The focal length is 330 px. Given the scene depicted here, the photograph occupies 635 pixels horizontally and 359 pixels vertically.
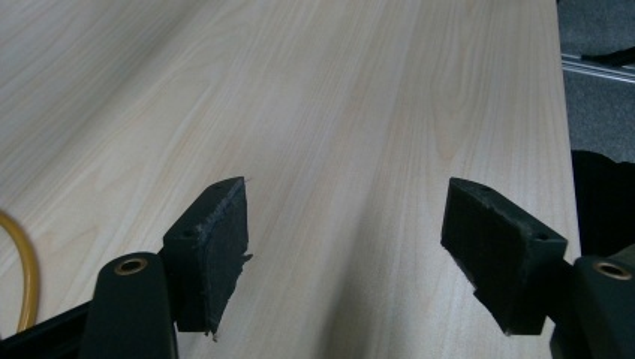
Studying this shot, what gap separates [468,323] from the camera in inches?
5.61

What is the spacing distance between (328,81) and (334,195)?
88mm

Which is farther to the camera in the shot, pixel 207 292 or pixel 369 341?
pixel 369 341

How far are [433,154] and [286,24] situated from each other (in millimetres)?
155

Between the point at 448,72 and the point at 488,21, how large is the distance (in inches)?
2.93

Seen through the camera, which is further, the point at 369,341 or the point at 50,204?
the point at 50,204

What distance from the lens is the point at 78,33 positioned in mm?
250

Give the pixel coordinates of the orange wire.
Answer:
(29, 275)

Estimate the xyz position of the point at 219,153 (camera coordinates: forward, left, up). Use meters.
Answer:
(0.191, 0.058, 0.016)

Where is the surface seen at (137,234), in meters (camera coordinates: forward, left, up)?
(0.165, 0.092, -0.028)

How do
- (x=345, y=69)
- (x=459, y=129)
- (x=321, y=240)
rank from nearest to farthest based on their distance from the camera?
(x=321, y=240), (x=459, y=129), (x=345, y=69)

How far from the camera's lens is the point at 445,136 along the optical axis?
196 millimetres

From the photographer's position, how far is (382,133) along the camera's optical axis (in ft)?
0.649

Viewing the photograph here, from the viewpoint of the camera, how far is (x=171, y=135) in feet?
0.649

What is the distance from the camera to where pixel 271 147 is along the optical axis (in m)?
0.193

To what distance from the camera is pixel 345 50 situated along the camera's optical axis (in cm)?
23.8

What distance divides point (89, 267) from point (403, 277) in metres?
0.152

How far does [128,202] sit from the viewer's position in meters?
0.174
